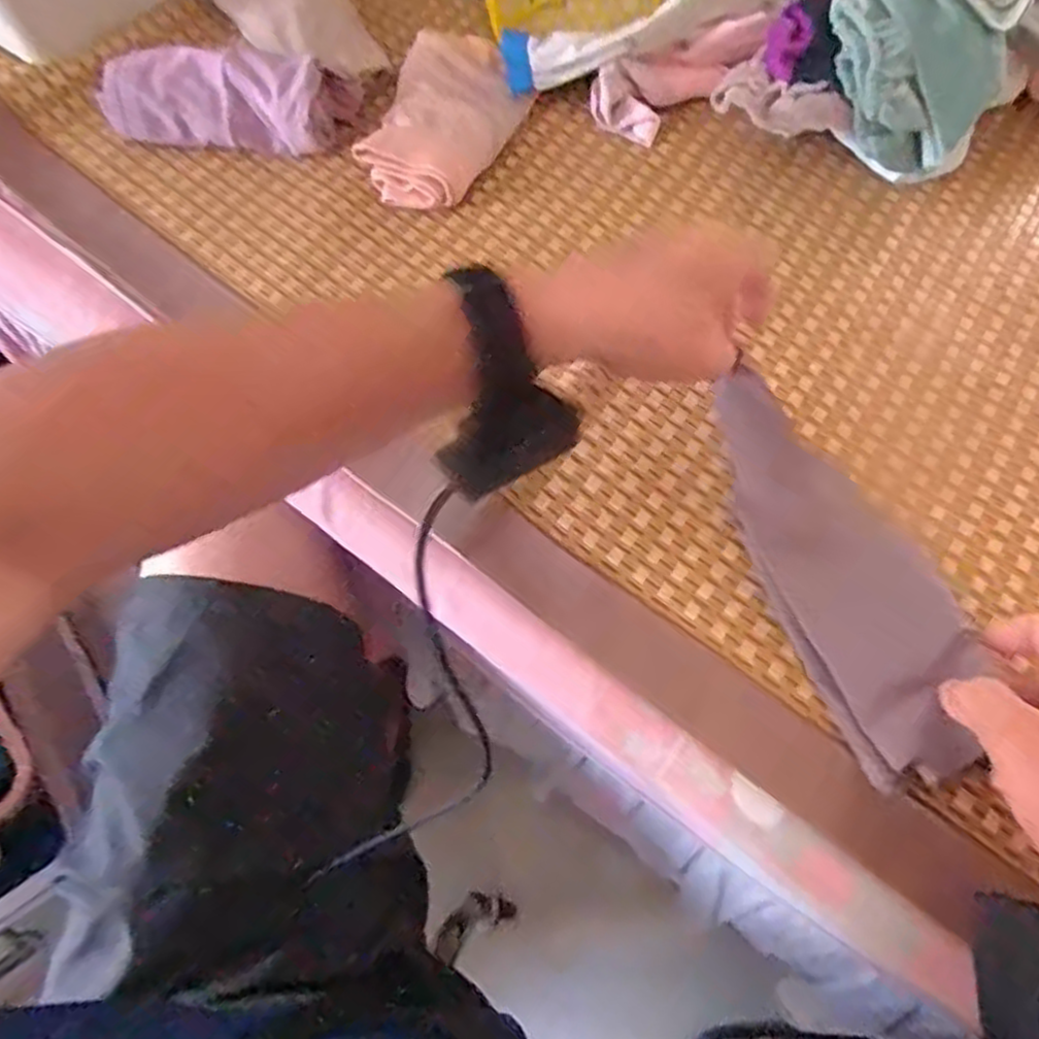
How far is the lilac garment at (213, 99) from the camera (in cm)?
57.3
